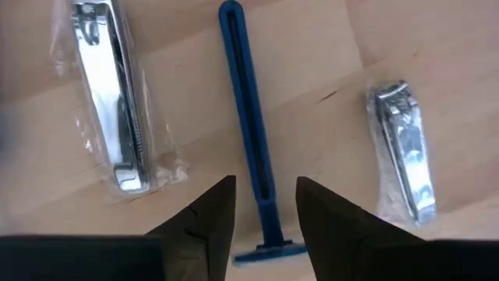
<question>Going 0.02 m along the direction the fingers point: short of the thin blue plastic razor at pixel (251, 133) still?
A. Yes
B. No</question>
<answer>B.</answer>
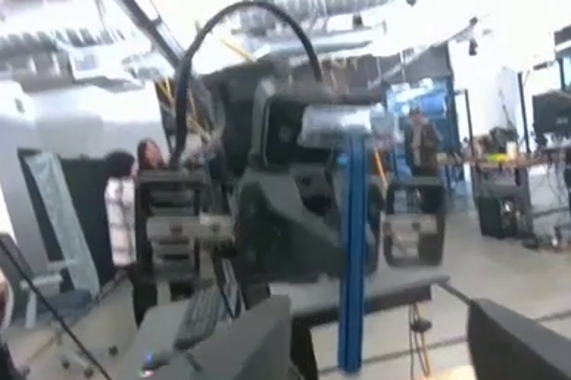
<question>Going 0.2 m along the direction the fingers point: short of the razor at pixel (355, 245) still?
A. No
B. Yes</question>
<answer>A.</answer>
